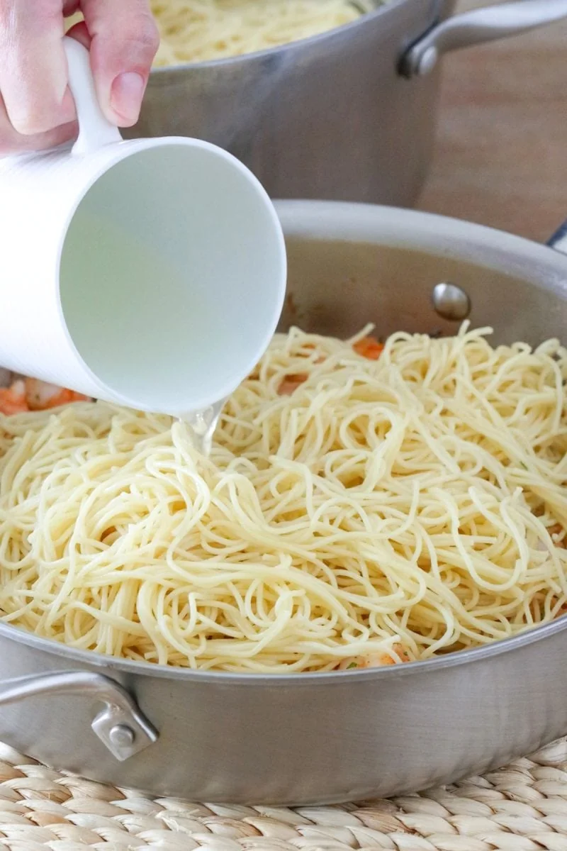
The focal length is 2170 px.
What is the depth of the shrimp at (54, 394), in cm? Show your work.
Edges: (26, 400), (91, 400)
Physical size ~ 2.5 cm
Apparent size = 91 - 26 = 65 px
Depth = focal length * physical size / apparent size = 2170 * 2.5 / 65 = 83.5 cm
